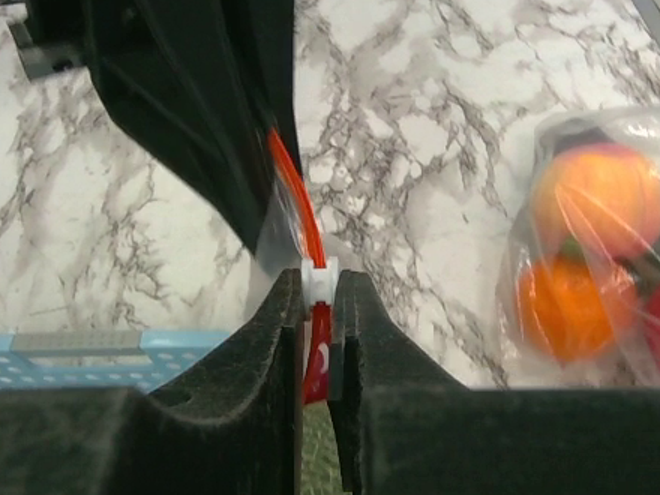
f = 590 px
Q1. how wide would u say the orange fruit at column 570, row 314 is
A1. approximately 7.5 centimetres

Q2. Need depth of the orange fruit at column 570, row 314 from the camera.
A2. approximately 35.6 centimetres

